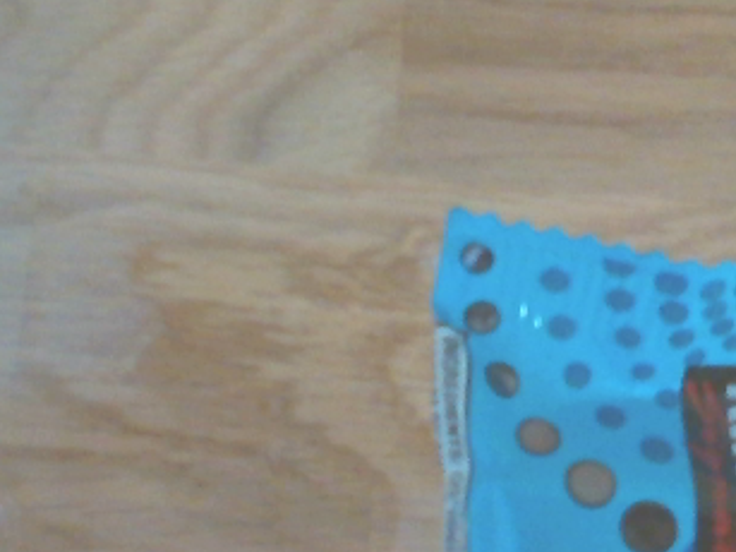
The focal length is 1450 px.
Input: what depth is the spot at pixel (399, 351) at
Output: 245 mm
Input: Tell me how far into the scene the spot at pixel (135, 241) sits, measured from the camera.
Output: 238 mm
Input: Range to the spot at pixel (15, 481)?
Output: 235 mm
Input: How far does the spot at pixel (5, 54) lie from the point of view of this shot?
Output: 235 mm
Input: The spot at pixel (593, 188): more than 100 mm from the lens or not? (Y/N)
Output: Y
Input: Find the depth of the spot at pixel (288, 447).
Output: 243 mm
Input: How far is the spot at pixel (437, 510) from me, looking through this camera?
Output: 247 mm
